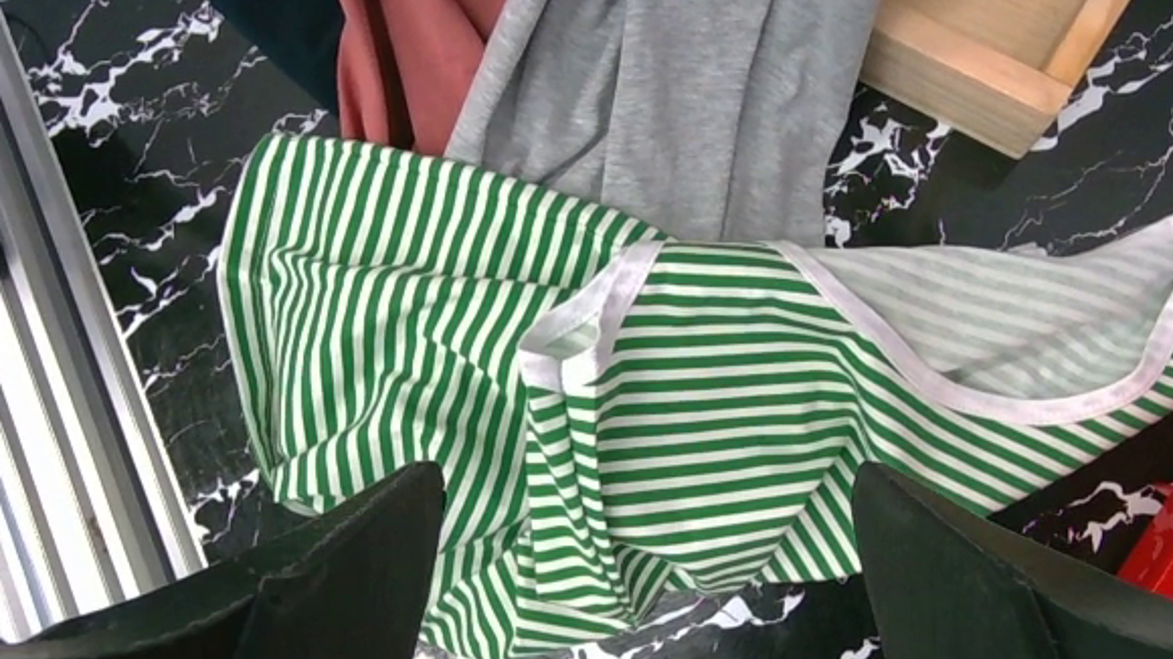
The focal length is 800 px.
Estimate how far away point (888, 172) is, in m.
0.404
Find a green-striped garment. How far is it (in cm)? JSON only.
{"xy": [650, 413], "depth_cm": 33.4}
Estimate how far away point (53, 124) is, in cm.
47.7
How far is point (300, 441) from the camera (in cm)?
36.4
